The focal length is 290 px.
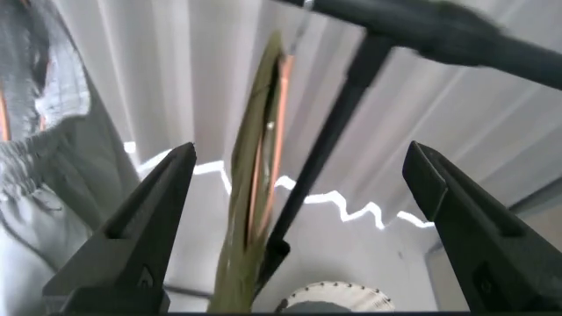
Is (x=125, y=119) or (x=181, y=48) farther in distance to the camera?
(x=125, y=119)

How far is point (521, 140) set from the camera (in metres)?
0.949

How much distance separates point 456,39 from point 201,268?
113.4 cm

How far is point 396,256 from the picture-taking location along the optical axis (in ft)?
4.497

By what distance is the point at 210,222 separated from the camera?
122.8 centimetres

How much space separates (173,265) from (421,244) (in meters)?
1.203

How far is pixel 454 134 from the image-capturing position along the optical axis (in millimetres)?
975

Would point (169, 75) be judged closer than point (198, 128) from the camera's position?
Yes

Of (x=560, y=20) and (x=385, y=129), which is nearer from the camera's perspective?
(x=560, y=20)

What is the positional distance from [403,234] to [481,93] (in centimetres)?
86.3

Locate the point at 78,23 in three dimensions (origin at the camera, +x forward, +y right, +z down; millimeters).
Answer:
(881, -639, -425)

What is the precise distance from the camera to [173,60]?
0.925 metres

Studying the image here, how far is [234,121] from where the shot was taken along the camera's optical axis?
3.591ft

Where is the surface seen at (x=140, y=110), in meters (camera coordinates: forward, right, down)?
(1.089, -0.543, -0.183)

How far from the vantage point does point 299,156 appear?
121.2 centimetres

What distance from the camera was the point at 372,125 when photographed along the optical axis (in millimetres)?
1030

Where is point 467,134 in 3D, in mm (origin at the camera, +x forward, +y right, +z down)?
(966, 648, -78)

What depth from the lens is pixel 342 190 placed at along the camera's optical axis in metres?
1.385

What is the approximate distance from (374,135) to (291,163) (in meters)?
0.379

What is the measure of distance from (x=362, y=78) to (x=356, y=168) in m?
1.071

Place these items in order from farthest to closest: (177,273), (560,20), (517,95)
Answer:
1. (177,273)
2. (517,95)
3. (560,20)

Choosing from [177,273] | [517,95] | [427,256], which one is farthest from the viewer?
[427,256]

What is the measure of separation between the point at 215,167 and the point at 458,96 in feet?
3.377
